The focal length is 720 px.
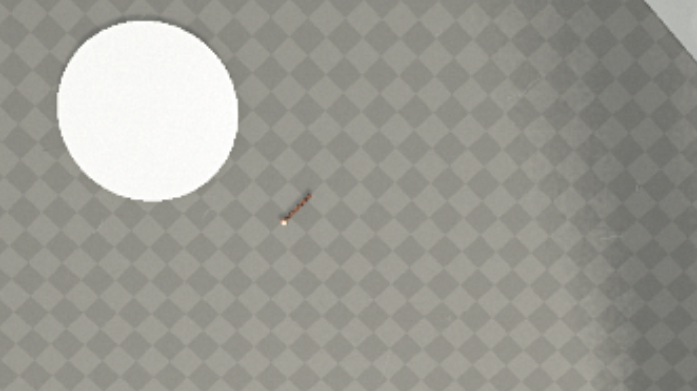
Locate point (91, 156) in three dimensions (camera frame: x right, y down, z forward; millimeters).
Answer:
(-152, -23, 419)

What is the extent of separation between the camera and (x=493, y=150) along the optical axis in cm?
43.1

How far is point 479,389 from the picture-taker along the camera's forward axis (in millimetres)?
461

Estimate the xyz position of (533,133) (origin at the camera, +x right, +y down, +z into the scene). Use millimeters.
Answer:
(110, -37, 429)

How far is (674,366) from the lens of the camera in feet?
1.52

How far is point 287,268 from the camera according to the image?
0.44m

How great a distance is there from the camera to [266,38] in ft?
1.35

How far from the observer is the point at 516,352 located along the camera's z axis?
0.46m

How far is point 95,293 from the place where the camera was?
1.444 ft

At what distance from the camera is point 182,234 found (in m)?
0.43

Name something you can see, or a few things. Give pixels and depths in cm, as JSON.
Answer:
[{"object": "coaster", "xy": [148, 110], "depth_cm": 41.5}]
